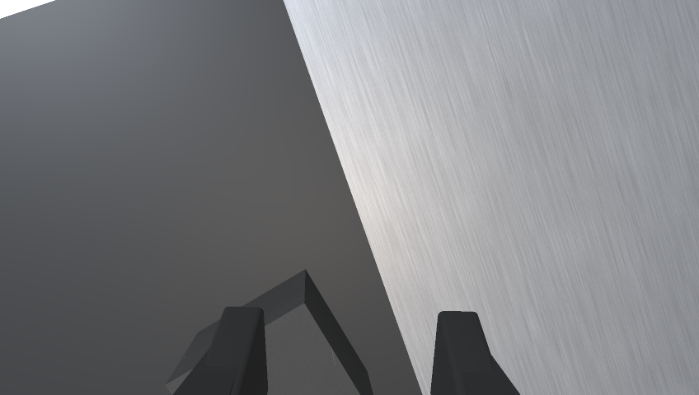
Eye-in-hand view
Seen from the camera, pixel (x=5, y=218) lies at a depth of 18 cm.
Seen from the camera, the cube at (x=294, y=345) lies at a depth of 15 cm.
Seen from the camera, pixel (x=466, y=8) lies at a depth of 19 cm.
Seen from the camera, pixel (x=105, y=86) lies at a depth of 18 cm.
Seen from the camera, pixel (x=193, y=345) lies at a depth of 18 cm.
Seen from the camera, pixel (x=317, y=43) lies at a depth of 19 cm.
